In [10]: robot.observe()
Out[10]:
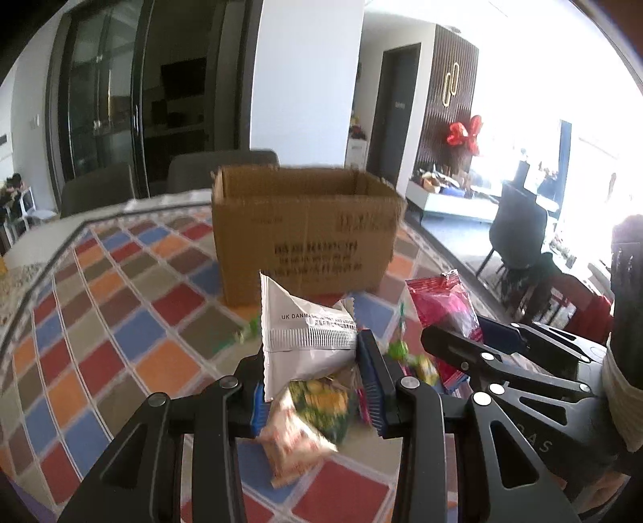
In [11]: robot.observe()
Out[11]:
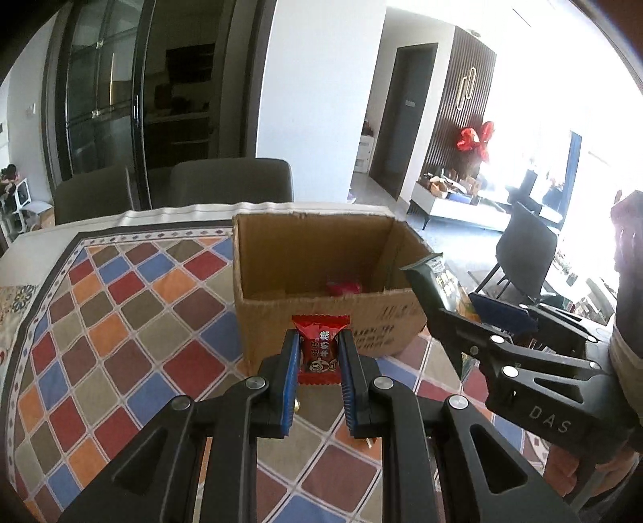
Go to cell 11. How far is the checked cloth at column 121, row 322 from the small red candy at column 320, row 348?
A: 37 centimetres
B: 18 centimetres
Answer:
A
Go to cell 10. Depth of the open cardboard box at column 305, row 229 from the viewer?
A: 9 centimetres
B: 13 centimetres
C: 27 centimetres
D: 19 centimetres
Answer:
C
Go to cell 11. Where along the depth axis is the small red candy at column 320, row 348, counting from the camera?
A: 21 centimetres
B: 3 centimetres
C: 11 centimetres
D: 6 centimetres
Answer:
C
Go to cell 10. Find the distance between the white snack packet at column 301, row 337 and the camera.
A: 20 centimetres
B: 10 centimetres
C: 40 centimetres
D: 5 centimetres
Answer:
B
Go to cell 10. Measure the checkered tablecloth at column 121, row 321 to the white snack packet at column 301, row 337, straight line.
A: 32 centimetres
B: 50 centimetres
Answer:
A
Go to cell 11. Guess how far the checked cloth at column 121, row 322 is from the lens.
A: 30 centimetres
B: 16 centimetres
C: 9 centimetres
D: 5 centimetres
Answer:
A
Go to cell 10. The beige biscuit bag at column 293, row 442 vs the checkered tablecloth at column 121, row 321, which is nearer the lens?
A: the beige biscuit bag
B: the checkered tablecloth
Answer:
A
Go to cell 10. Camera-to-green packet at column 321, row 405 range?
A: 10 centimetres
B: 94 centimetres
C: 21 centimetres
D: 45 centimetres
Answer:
C
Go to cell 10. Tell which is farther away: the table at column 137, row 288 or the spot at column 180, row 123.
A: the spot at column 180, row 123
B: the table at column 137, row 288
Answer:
A
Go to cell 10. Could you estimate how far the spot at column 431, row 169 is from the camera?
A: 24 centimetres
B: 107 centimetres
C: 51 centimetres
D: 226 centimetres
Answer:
D
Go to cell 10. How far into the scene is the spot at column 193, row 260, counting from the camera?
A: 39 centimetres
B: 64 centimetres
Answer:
A
